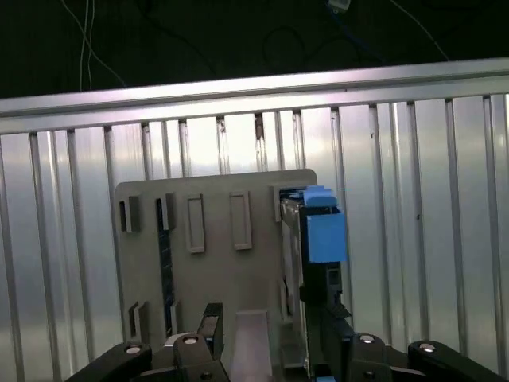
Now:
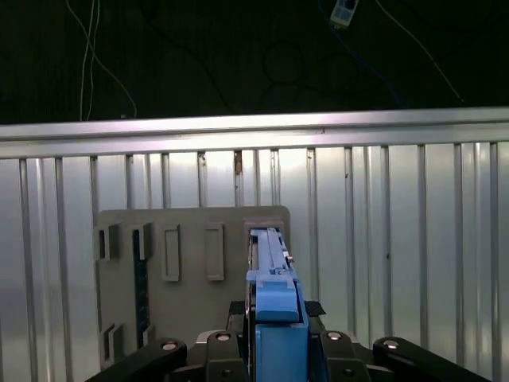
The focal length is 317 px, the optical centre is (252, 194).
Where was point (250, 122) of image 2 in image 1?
[271, 84]
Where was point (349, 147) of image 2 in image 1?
[374, 105]
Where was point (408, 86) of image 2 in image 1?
hidden
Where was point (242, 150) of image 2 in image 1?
[263, 112]
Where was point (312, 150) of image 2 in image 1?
[336, 109]
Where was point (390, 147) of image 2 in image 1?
[417, 103]
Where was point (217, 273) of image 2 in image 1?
[244, 241]
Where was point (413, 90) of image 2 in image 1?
hidden
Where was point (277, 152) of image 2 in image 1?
[299, 113]
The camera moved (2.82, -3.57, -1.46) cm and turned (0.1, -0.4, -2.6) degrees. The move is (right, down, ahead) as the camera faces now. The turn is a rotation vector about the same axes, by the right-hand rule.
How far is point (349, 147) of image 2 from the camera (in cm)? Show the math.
Same point in image 1: (374, 105)
Lens distortion: small
Without the rotation = (374, 105) rotated by (-0.1, 0.4, 2.6) degrees = (380, 111)
Shift in y = 111 − 147 = -36 px
Pixels from centre = 111 − 194 = -83 px
Depth = (focal length × move down − pixels from centre × move ahead) / shift = (317 × (-3.57) − (-83) × (-1.46)) / (-36) = (-1131.69 − 121.18) / (-36) = -1252.87 / (-36) = 34.8 cm
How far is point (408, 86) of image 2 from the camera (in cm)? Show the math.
Same point in image 1: hidden, so can't triangulate
Depth by eye ≈ 113.4 cm
